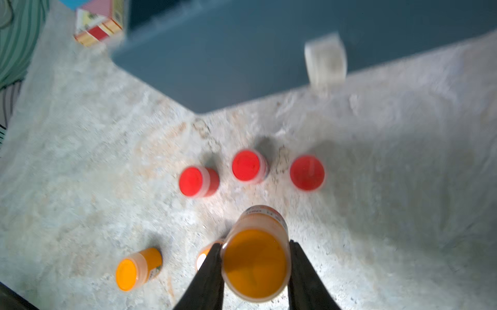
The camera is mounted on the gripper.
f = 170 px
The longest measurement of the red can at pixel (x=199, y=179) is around 4.4 cm.
